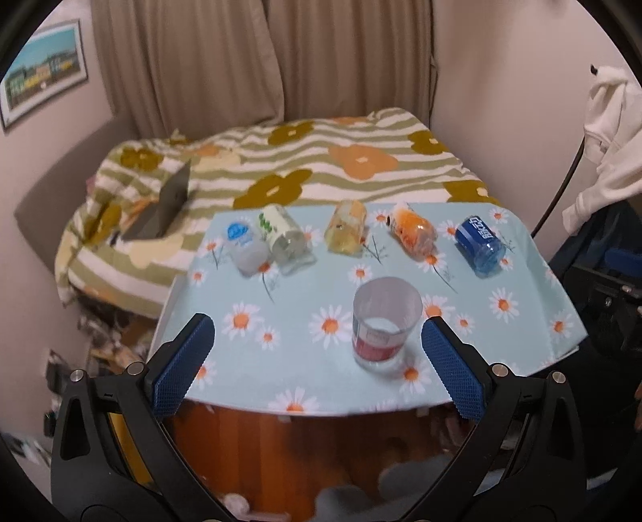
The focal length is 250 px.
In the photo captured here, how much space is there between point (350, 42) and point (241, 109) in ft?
2.602

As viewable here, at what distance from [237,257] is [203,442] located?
0.951m

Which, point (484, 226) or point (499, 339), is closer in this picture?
point (499, 339)

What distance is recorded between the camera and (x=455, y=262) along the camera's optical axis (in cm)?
38.4

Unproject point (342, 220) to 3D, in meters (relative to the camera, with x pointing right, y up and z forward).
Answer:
(0.037, 0.041, 0.391)

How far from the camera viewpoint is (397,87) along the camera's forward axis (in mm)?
1357

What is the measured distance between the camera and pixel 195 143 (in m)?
1.338

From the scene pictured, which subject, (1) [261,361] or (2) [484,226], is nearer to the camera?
(1) [261,361]

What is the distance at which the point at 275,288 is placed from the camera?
0.380 meters

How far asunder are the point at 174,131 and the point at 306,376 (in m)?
1.846

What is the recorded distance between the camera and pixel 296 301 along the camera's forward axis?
361mm

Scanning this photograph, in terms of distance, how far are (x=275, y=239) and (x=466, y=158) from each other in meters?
1.184

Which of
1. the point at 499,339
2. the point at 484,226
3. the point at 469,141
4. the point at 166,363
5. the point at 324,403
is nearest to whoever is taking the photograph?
the point at 166,363

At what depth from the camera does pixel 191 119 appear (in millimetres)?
1386

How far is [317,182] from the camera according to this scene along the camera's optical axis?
83.9cm

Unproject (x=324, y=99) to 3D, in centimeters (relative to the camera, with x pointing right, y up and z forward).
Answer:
(3.6, 93.1, 138.1)

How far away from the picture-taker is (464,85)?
2.966ft

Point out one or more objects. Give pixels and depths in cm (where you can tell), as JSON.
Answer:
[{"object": "cup", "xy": [384, 322]}, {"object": "daisy-print table", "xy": [521, 321], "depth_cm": 28.6}, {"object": "laptop", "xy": [166, 209], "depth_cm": 75.8}]
